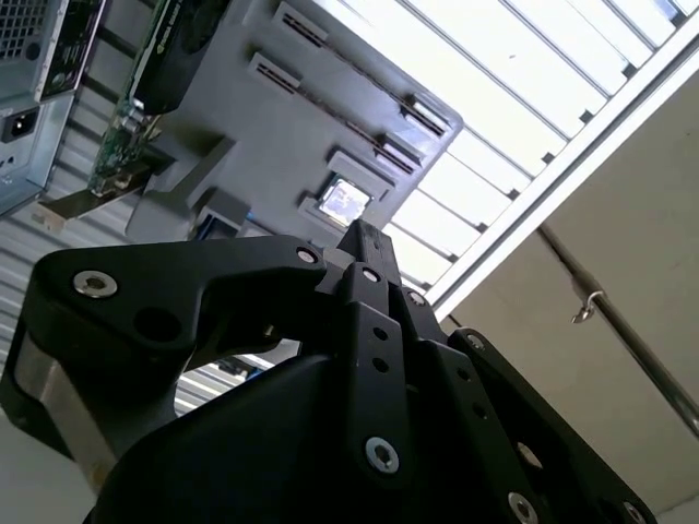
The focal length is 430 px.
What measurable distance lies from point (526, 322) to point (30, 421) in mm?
1561

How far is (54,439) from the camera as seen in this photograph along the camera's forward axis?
0.074 m

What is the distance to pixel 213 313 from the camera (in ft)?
0.307

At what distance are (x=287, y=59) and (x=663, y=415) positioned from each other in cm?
204.9

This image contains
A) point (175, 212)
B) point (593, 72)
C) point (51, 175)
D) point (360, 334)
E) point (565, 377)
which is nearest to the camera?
point (360, 334)

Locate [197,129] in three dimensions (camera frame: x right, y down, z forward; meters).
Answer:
(-0.119, -0.104, 0.339)

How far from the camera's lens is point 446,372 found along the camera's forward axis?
0.088m

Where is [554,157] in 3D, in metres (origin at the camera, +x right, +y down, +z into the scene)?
(0.170, -0.086, 0.356)

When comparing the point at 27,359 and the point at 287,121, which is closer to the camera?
the point at 27,359

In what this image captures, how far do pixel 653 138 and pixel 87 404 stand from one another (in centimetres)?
134.7

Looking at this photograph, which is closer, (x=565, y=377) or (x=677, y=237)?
(x=677, y=237)

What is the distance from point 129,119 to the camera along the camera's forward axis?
274 millimetres

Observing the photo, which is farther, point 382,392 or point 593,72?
point 593,72

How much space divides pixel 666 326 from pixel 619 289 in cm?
24.2

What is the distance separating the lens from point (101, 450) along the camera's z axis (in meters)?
0.061

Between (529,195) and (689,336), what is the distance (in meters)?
1.447

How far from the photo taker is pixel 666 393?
0.397 m

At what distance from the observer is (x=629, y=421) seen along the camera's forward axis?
1726mm

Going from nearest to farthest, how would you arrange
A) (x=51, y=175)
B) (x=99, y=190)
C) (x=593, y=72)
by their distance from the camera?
1. (x=99, y=190)
2. (x=593, y=72)
3. (x=51, y=175)

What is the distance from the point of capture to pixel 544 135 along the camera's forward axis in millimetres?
346

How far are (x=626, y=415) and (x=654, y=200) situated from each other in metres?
0.987

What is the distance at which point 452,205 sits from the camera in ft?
1.242

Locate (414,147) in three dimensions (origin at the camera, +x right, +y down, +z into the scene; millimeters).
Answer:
(53, -90, 343)
